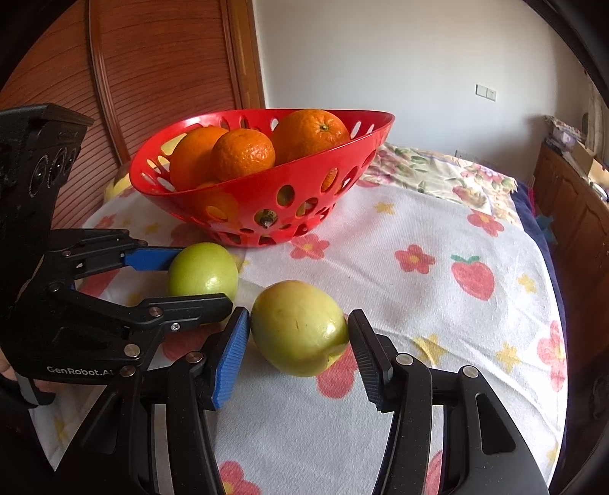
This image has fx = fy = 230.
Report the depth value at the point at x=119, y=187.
approximately 49.3 cm
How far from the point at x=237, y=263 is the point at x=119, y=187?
approximately 56.7 cm
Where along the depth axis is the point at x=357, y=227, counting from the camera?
approximately 21.6 cm
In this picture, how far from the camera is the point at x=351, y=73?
approximately 143.8 cm
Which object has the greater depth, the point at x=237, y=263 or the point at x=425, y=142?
the point at x=425, y=142
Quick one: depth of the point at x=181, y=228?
approximately 24.3 cm
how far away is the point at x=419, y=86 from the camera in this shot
approximately 126.0 cm
